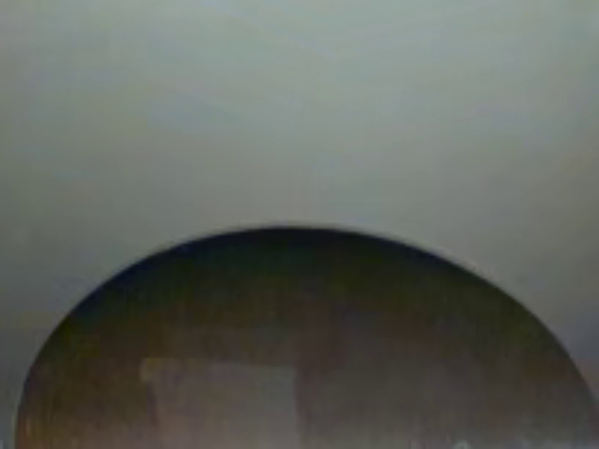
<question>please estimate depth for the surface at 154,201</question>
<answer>Approximately 6.8 centimetres.</answer>
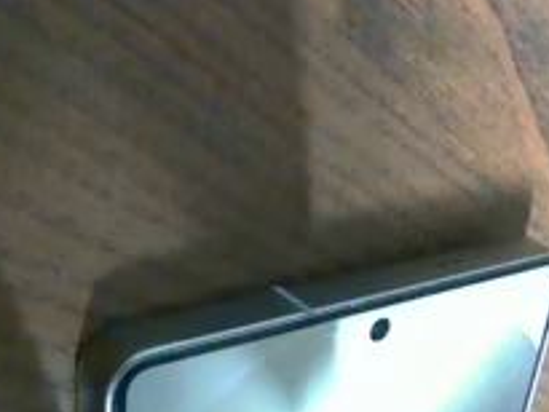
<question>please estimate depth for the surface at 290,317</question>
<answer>Approximately 10.8 centimetres.</answer>
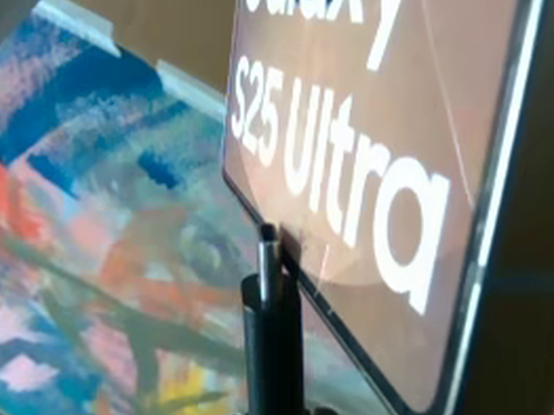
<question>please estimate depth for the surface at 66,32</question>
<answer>Approximately 80.4 centimetres.</answer>
